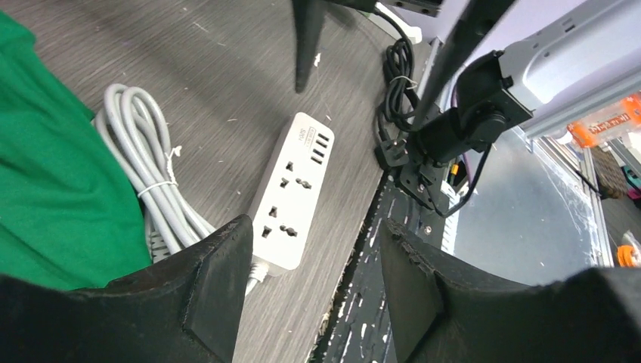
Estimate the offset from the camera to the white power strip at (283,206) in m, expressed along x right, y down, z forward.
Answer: (-0.031, 0.019, 0.280)
